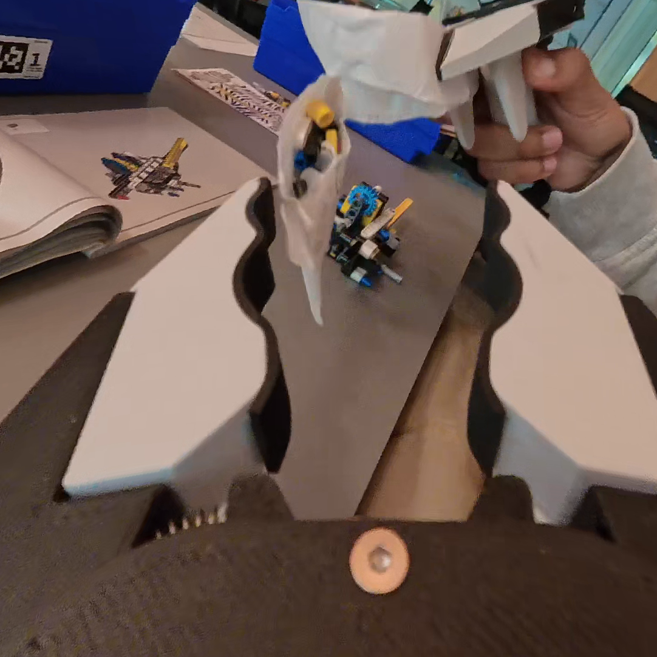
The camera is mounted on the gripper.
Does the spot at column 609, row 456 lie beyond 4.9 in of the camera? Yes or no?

No

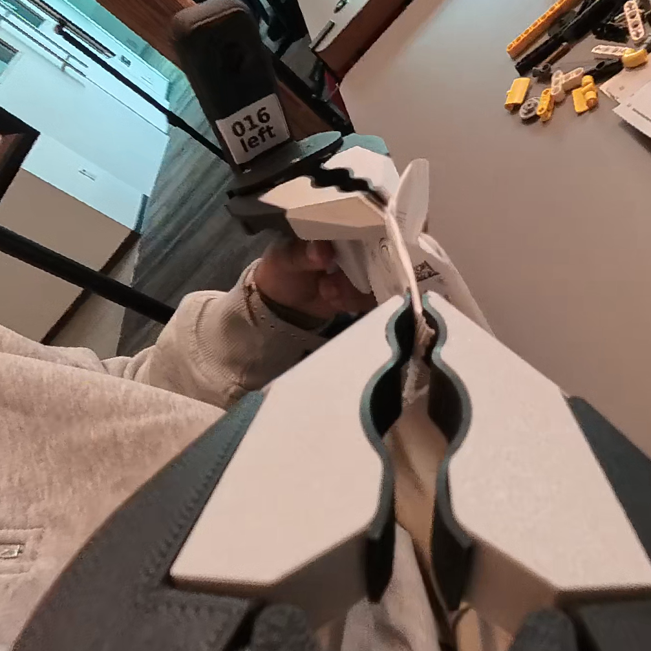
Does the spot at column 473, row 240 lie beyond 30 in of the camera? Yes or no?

No

